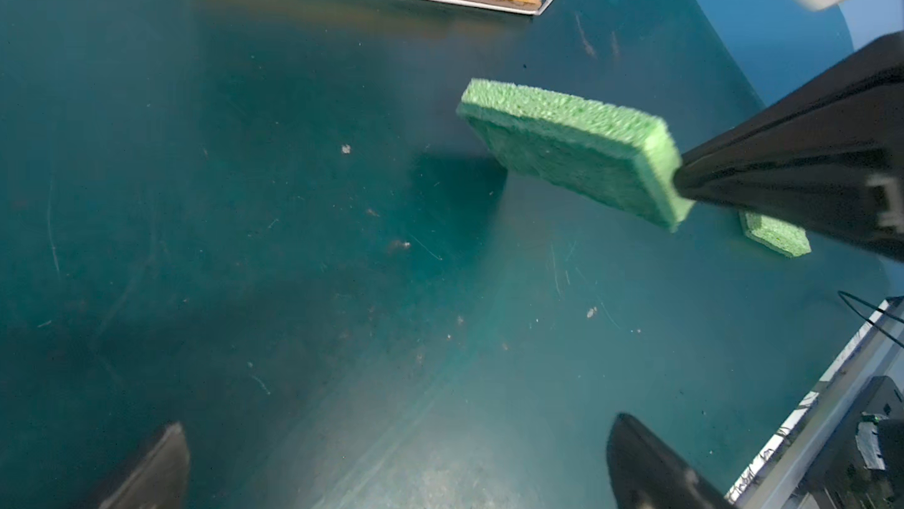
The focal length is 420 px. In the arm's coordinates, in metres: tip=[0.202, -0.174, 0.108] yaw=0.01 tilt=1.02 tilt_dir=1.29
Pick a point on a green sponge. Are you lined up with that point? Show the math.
Green sponge: pixel (602, 151)
Where the gripper would land if lowered vertically: (291, 442)
Error right in the image ≈ 0.097 m
Error up in the image ≈ 0.099 m
Image right, in the arm's axes = (cos(yaw), sin(yaw)) = (cos(0.01), sin(0.01)) = (1.000, 0.010)
Image up, in the arm's axes = (-sin(yaw), cos(yaw)) = (-0.010, 1.000)
Move = error right · image right + error up · image up = 0.097 · (1.000, 0.010) + 0.099 · (-0.010, 1.000) = (0.096, 0.100) m
Target = tip + move = (0.202, -0.174) + (0.096, 0.100) = (0.298, -0.074) m
Distance to move = √(0.096² + 0.100²) = 0.139 m
Lined up (within 0.02 m)? 0.139 ≥ 0.02, so no
